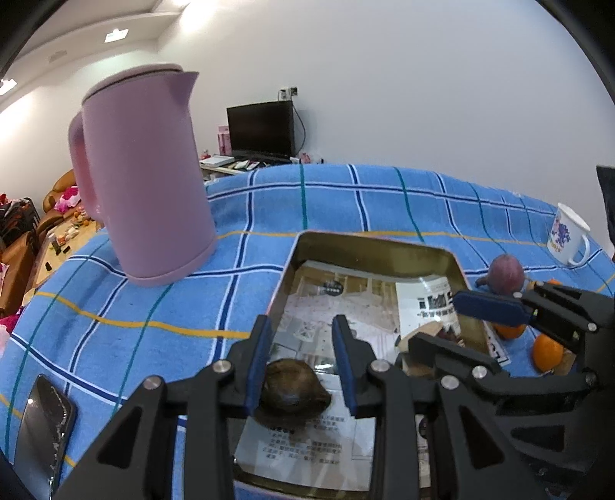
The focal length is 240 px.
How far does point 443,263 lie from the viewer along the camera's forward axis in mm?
198

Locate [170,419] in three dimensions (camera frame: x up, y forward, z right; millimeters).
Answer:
(-56, 61, -47)

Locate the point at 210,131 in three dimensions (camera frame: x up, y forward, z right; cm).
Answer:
(153.5, 229.1, -106.1)

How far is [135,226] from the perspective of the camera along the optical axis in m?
0.190

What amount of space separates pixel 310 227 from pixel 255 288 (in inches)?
4.94

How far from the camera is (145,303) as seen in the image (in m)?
0.202

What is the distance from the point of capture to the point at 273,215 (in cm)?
31.6

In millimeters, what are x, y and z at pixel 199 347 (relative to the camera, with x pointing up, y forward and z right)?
(-66, 164, -80)

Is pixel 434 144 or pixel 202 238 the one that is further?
pixel 434 144

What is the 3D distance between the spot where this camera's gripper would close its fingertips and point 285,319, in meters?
0.062

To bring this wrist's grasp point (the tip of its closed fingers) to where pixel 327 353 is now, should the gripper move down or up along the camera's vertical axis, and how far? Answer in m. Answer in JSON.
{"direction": "down", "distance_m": 0.032}

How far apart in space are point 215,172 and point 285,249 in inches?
79.24

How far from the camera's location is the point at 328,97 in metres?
1.309

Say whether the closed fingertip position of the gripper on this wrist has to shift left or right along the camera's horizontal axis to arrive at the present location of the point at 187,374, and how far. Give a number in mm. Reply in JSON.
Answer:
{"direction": "left", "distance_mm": 83}

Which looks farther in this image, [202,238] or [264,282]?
[202,238]

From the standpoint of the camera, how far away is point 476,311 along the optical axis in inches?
4.72

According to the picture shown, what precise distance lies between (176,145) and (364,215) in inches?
9.54

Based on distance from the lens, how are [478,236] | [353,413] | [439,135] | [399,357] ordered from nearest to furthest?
[353,413], [399,357], [478,236], [439,135]

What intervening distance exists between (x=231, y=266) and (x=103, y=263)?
189 millimetres

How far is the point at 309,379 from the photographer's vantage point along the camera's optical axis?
0.121 metres

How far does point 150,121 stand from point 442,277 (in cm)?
31.3

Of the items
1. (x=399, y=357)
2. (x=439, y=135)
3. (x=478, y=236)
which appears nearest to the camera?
(x=399, y=357)

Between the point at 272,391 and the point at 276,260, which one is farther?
the point at 276,260

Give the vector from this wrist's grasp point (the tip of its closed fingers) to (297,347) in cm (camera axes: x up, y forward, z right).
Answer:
(-2.8, 3.8, -0.2)

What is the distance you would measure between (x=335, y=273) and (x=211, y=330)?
0.128m

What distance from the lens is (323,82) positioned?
49.54 inches

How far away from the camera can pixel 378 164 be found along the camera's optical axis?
4.466 ft
